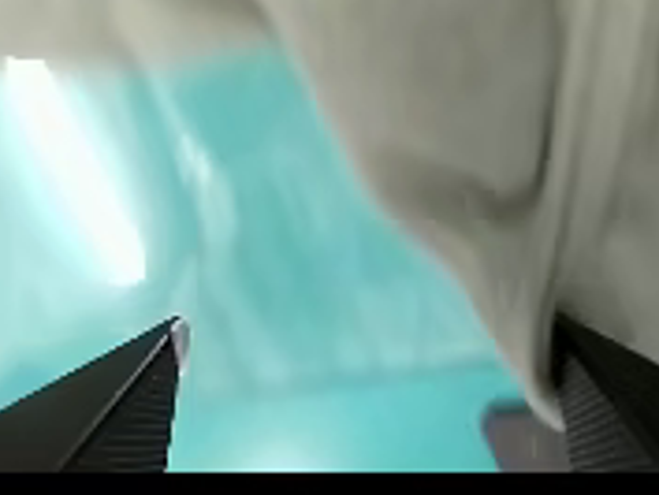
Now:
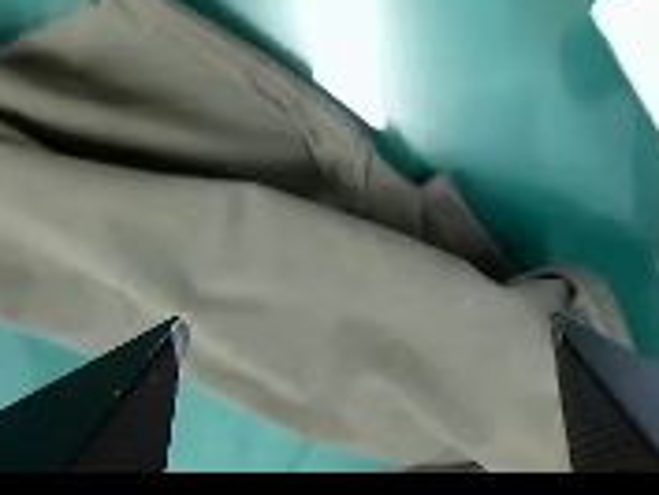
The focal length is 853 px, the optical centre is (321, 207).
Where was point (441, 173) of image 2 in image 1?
out of view
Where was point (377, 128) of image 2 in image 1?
out of view
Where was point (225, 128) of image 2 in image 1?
out of view
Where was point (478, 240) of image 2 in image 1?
out of view
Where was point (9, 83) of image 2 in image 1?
out of view
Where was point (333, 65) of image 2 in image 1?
out of view
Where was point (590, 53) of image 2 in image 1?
out of view
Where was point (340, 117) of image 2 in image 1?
out of view
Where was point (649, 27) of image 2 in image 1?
out of view
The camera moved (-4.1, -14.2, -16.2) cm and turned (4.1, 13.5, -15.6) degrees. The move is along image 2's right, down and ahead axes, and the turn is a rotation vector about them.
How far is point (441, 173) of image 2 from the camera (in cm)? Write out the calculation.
Same point in image 1: out of view, so can't triangulate
Depth by eye ≈ 38.0 cm
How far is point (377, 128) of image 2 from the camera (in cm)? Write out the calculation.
Same point in image 1: out of view, so can't triangulate
Depth by eye ≈ 38.5 cm
